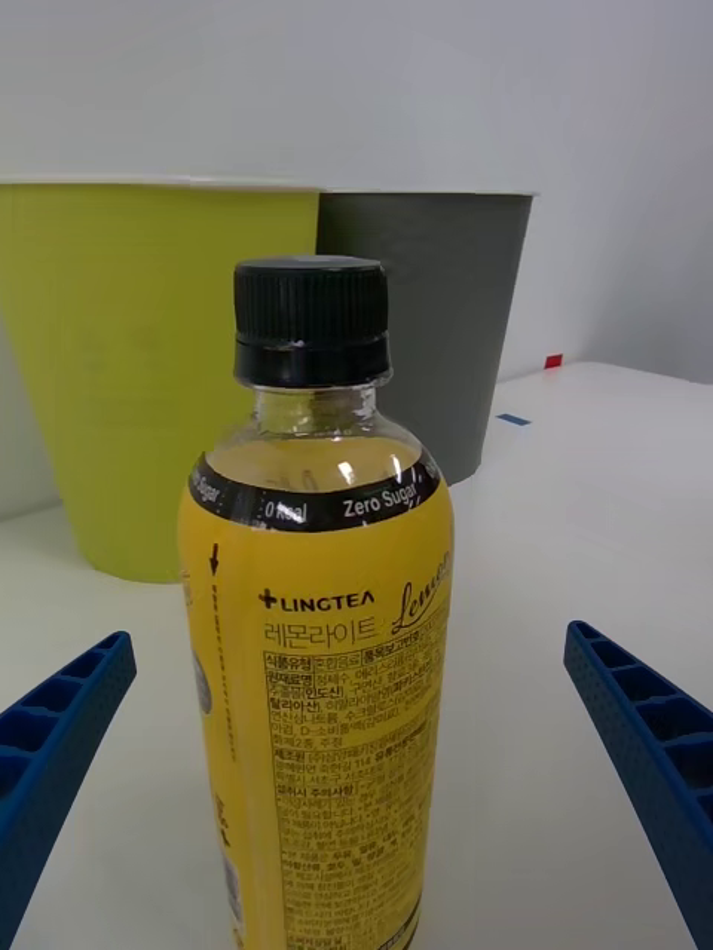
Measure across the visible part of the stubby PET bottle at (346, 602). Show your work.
Real span: about 5.7 cm
Edge pixels: (186, 602), (449, 602)
Span in pixels = 449 - 186 = 263 px
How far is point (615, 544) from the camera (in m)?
0.412
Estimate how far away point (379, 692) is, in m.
0.121
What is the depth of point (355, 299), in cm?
10.3
